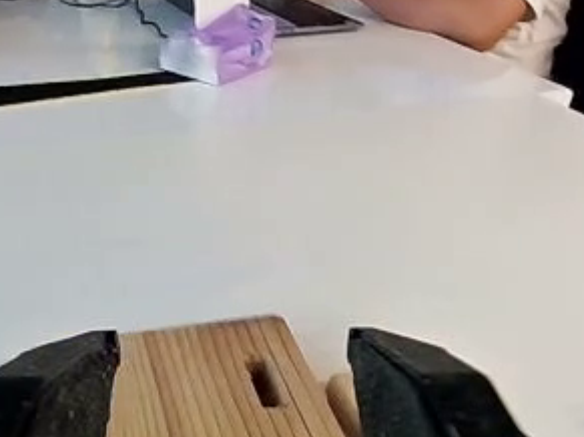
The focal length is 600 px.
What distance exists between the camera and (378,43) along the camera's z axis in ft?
3.248

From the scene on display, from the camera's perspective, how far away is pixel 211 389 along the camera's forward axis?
0.274 meters

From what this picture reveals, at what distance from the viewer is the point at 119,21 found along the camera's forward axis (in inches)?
39.12

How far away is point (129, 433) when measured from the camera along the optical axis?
247 millimetres

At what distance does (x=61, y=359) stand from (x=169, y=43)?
0.748m

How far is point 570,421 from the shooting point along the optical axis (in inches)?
12.68

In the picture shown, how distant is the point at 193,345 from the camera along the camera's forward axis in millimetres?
302

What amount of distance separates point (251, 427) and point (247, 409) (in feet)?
0.036

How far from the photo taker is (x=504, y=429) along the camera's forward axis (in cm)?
6.7

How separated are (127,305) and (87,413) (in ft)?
0.983

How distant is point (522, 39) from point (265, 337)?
0.973m

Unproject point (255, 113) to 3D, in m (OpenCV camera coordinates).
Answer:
(-0.041, -0.114, 0.694)

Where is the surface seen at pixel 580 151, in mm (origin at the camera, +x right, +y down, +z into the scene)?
(285, -63, 668)

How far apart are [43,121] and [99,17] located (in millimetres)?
441

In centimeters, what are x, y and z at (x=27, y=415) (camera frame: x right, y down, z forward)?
(-2.9, 2.2, 6.2)

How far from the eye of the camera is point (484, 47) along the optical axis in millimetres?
1054

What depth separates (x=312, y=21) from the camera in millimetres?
1039
